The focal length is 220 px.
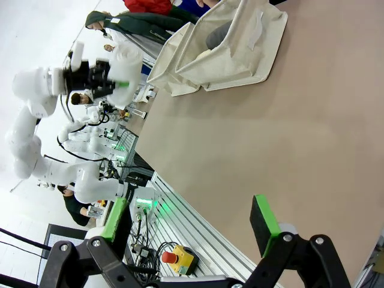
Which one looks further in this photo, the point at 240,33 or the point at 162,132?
the point at 162,132

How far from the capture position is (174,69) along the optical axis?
653 millimetres

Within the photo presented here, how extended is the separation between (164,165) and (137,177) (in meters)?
1.364

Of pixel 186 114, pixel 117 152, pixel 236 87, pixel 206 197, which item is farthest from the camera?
pixel 117 152

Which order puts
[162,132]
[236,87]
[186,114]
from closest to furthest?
[236,87] < [186,114] < [162,132]

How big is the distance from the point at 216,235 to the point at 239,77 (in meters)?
0.444

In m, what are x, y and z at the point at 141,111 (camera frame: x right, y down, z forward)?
(-0.516, -0.370, 2.120)

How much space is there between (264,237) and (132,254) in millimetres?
1102

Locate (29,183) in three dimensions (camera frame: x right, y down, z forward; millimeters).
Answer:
(-3691, 777, 3883)

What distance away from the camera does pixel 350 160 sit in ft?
0.755

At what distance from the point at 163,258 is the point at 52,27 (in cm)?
504.1

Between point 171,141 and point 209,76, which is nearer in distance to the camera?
point 209,76

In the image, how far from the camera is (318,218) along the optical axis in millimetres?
243

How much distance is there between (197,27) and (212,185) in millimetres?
495

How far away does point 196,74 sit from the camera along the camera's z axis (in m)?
0.538

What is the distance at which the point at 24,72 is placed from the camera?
1.447ft

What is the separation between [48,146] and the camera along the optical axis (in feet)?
12.709

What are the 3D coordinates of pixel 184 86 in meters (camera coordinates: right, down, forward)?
(-0.028, -0.215, 0.726)

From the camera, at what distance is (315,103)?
308 millimetres

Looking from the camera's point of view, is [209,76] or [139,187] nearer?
[209,76]

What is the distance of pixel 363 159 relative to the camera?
21.4 centimetres

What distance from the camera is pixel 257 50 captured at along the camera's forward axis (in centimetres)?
42.0

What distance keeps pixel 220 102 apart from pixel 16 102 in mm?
4784
